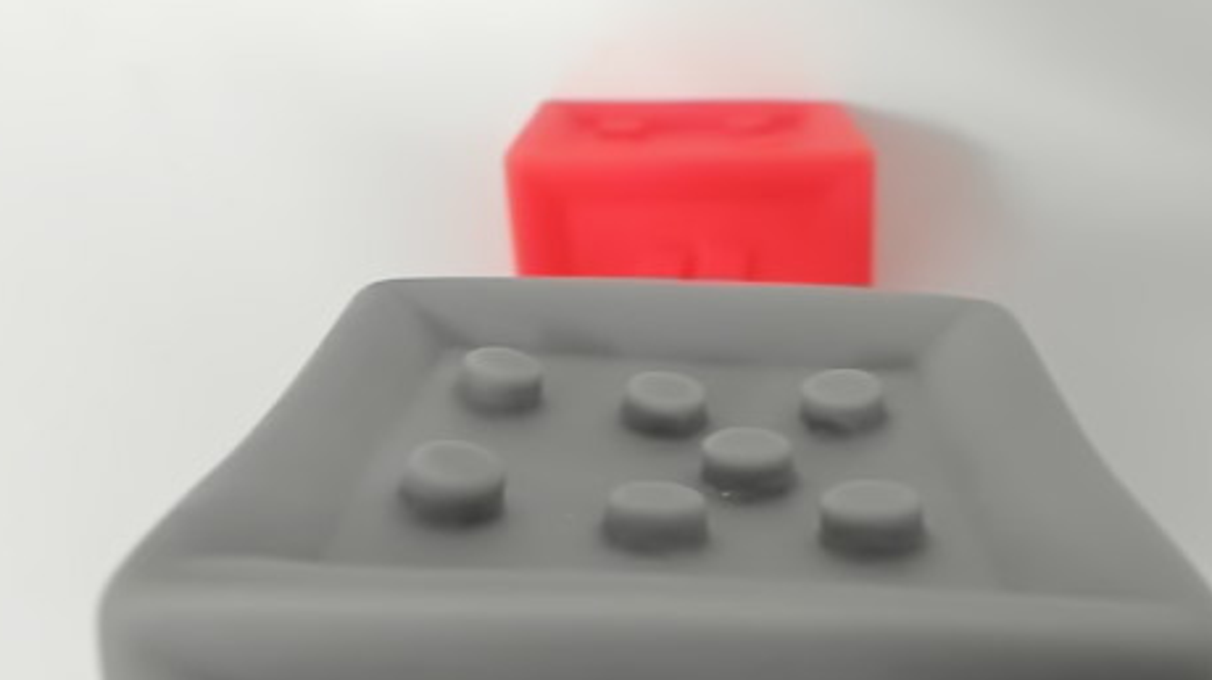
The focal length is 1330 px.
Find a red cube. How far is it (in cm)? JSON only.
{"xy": [720, 191], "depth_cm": 19.6}
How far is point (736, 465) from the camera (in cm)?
8.2
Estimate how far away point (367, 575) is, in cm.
7.0
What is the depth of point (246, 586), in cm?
6.9
